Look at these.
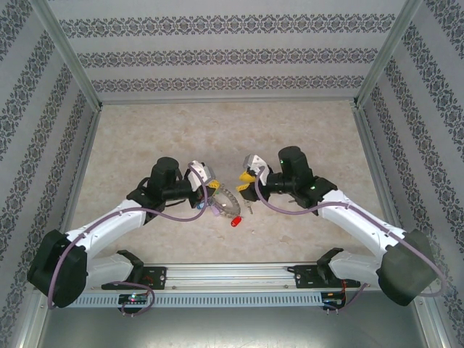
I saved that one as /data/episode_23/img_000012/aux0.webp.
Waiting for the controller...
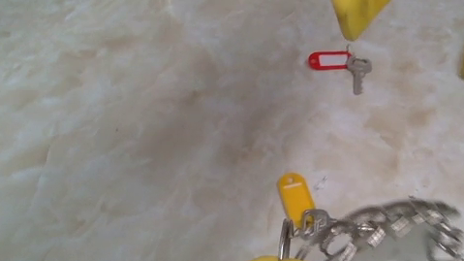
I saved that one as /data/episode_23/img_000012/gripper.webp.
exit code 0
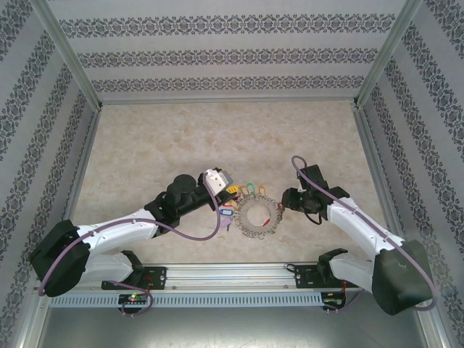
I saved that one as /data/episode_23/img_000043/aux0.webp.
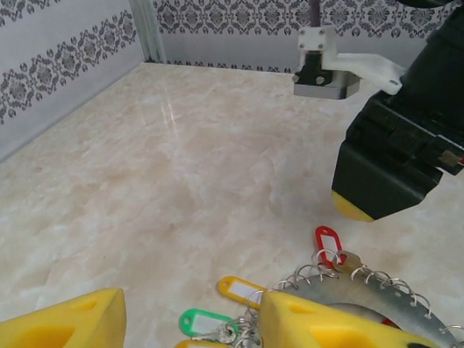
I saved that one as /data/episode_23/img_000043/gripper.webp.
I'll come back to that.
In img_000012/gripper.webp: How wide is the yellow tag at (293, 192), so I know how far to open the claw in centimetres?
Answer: The real-world width of the yellow tag at (293, 192) is close to 2.3 cm.
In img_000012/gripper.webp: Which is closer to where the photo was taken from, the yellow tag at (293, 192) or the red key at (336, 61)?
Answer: Of the yellow tag at (293, 192) and the red key at (336, 61), the lower depth value goes to the yellow tag.
